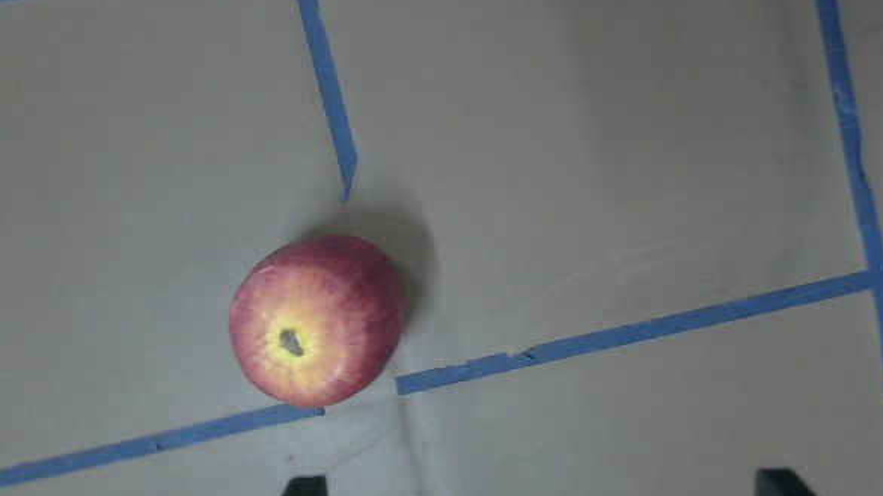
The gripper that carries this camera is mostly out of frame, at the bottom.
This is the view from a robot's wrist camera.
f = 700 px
The along-axis distance from the fingertips to the red apple located at (320, 311) works out to 13 cm.
The side of the gripper that the red apple located at (320, 311) is on is the left.
